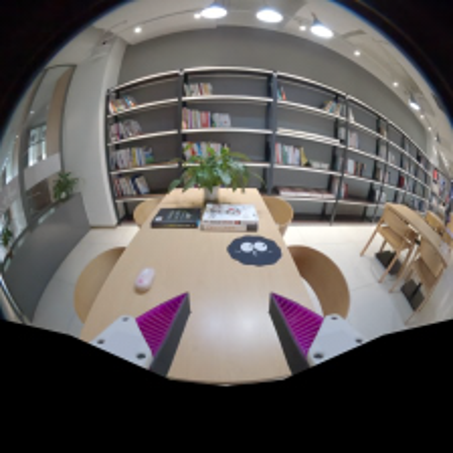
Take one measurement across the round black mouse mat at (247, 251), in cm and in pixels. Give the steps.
Physical span: about 20.7 cm
Endpoints: (229, 251), (280, 251)
Span in pixels = 280 - 229 = 51 px
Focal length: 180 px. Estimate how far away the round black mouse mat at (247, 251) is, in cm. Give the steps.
Depth = focal length * physical span / span in pixels = 180 * 20.7 / 51 = 73.1 cm
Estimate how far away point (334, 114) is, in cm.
166.1
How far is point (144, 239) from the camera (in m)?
0.761
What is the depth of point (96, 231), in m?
2.288
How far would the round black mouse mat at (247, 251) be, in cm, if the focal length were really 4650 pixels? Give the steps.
Depth = focal length * physical span / span in pixels = 4650 * 20.7 / 51 = 1887.4 cm
